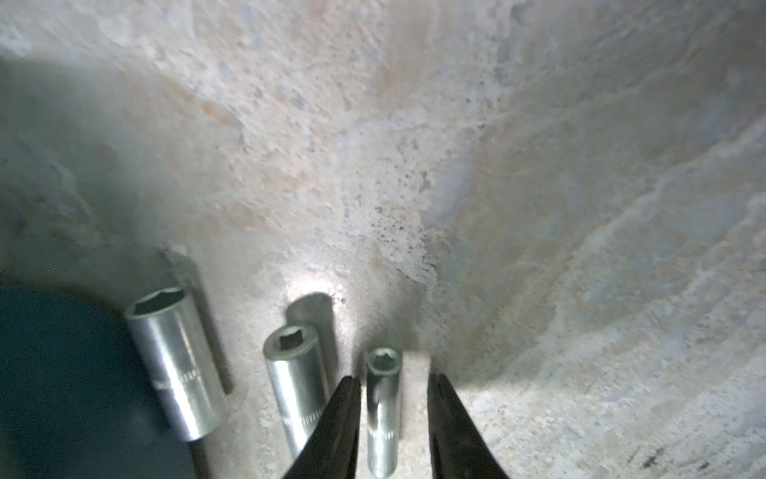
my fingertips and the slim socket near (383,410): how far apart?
0.3 in.
